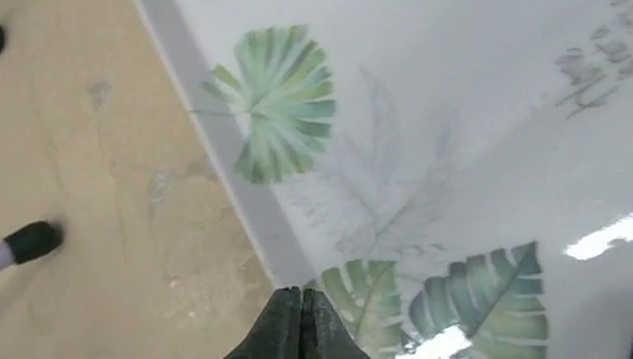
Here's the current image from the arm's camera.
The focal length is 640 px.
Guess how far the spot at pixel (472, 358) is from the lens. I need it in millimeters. Its depth is about 229 mm.
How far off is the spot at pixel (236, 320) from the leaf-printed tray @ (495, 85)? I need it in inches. About 6.0 in apart.
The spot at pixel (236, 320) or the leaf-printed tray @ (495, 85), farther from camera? That's the spot at pixel (236, 320).
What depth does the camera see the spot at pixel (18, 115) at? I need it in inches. 15.1 in.
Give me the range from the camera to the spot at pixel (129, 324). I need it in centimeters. It's roughly 32.5 cm from the lens.
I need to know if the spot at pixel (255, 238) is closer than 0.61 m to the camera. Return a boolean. True
